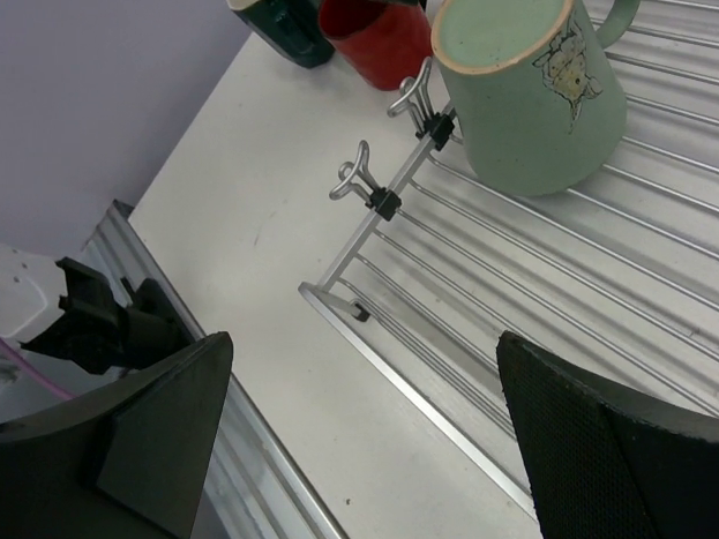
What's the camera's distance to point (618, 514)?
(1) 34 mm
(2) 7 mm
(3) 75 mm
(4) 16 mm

(3) 75 mm

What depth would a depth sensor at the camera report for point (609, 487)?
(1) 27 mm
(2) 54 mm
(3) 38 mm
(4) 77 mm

(4) 77 mm

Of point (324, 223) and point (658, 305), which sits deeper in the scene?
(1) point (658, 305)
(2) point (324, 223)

(2) point (324, 223)

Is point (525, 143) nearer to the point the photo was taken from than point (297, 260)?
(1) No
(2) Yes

(2) Yes

